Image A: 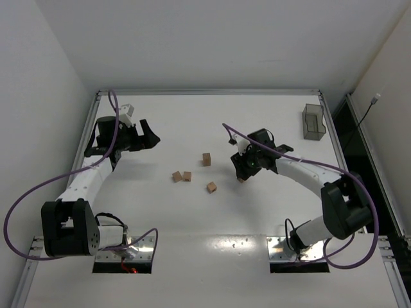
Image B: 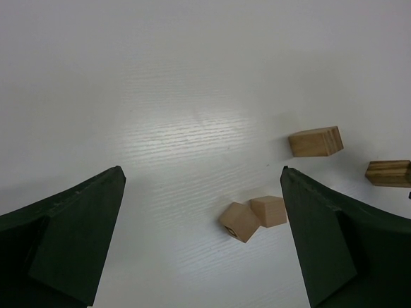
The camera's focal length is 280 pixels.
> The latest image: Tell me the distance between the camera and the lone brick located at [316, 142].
13.0 in
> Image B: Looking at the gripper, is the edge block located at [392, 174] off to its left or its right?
right
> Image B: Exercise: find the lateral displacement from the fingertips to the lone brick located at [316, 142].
right 5.1 in
